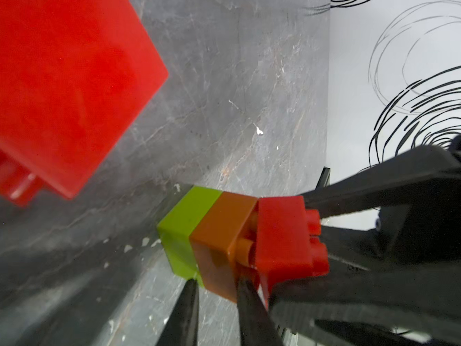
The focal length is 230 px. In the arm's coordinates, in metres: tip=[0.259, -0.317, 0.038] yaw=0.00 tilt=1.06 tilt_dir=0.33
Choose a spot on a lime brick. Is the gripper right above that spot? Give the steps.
Lime brick: pixel (187, 225)
Spot straight below the gripper: (216, 281)
Offset right in the picture ≈ 0.003 m
Offset up in the picture ≈ 0.018 m
Picture right, in the arm's axes = (cos(yaw), sin(yaw)) = (cos(0.00), sin(0.00)) = (1.000, 0.000)
Picture up, in the arm's axes = (-sin(yaw), cos(yaw)) = (0.000, 1.000)
Move = offset right × picture right + offset up × picture up = 0.003 × (1.000, 0.000) + 0.018 × (0.000, 1.000) = (0.003, 0.018) m
New position = tip + move = (0.259, -0.317) + (0.003, 0.018) = (0.262, -0.299) m
Distance to move = √(0.003² + 0.018²) = 0.018 m
Lined up (within 0.02 m)? 0.018 < 0.02, so yes
